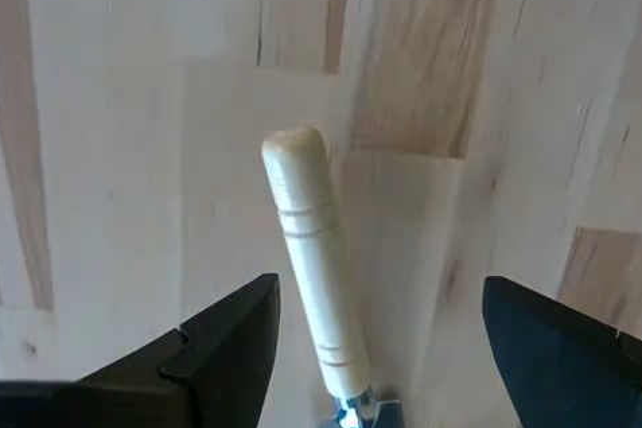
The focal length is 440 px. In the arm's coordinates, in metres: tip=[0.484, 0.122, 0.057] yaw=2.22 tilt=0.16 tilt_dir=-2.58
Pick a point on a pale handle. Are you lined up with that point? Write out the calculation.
Pale handle: pixel (312, 276)
Going straight down, the gripper lands at: (371, 261)
Gap right in the image ≈ -0.018 m
Gap up in the image ≈ 0.001 m
Image right, in the arm's axes = (cos(yaw), sin(yaw)) = (cos(2.22), sin(2.22)) = (-0.605, 0.797)
Image up, in the arm's axes = (-sin(yaw), cos(yaw)) = (-0.797, -0.605)
Move = gap right × image right + gap up × image up = -0.018 × (-0.605, 0.797) + 0.001 × (-0.797, -0.605) = (0.010, -0.015) m
Target = tip + move = (0.484, 0.122) + (0.010, -0.015) = (0.494, 0.107) m
Length of the move = √(0.010² + (-0.015)²) = 0.018 m
Lined up (within 0.02 m)? 0.018 < 0.02, so yes
